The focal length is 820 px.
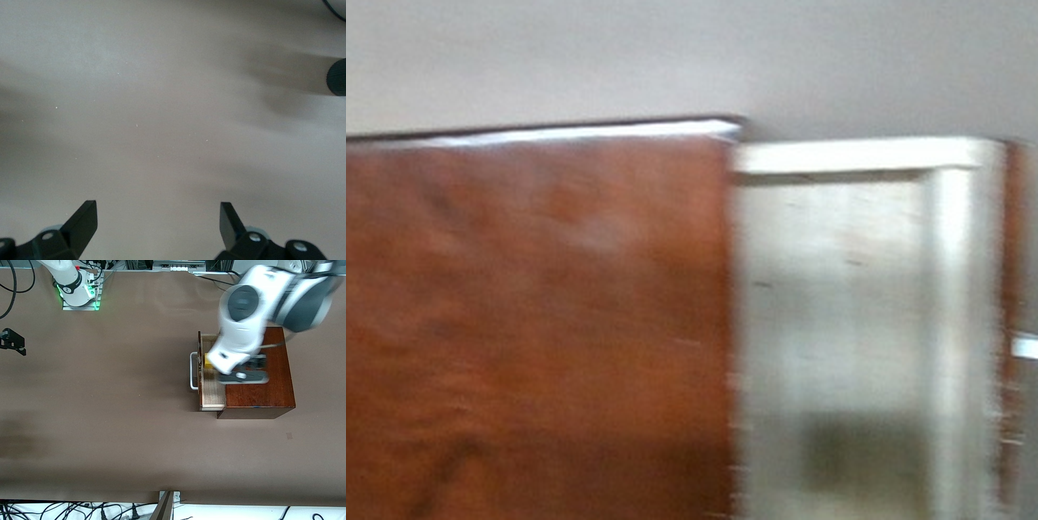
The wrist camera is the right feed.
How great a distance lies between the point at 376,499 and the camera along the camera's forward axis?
0.30 metres

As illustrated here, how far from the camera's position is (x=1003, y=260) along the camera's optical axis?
30.7 cm

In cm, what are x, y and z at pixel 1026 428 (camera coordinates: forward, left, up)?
(49.5, -18.8, -9.6)

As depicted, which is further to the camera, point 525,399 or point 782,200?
point 782,200

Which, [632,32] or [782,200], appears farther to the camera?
[632,32]

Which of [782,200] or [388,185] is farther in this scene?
[782,200]

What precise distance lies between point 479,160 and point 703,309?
9.3cm

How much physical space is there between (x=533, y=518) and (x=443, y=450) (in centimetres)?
4.2

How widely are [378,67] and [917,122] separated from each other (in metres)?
0.32

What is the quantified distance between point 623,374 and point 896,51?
10.64 inches

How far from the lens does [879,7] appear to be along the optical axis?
0.46 m

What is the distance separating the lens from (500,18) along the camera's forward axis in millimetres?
473

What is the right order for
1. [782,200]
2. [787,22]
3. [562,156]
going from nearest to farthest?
[562,156] < [782,200] < [787,22]

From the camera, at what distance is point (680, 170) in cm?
27.4

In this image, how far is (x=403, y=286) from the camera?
286 millimetres

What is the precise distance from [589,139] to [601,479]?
12.2 centimetres

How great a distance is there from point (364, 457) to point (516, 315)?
0.282 ft

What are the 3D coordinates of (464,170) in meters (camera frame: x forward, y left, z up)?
(0.278, 0.080, 0.031)

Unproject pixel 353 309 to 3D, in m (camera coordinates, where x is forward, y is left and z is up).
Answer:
(0.289, 0.126, -0.019)

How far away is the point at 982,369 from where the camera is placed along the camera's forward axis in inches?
12.40

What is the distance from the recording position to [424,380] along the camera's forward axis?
0.957ft

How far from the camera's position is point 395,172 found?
0.916 feet

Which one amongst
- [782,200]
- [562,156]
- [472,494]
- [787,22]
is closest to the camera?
[562,156]
